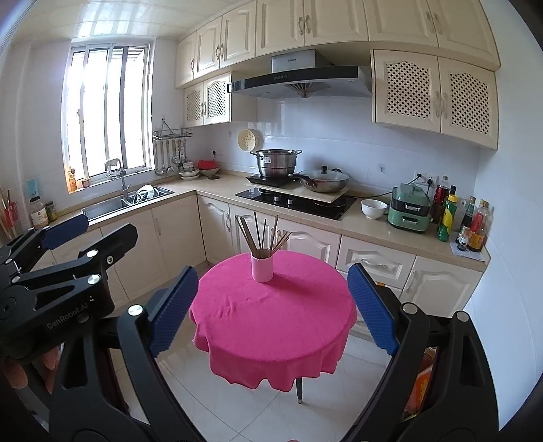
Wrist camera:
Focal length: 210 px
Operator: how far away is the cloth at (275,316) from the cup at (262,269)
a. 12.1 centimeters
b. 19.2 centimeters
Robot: b
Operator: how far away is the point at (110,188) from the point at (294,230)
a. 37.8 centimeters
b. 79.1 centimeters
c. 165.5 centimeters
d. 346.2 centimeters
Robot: c
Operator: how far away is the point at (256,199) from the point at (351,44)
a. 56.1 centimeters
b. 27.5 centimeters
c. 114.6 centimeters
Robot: c
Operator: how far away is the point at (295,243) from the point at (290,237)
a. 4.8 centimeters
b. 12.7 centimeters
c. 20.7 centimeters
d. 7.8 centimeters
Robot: a
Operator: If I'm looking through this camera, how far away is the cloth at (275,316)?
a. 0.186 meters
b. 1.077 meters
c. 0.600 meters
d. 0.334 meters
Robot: c
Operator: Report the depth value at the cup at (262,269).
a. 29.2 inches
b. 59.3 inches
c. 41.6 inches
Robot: a
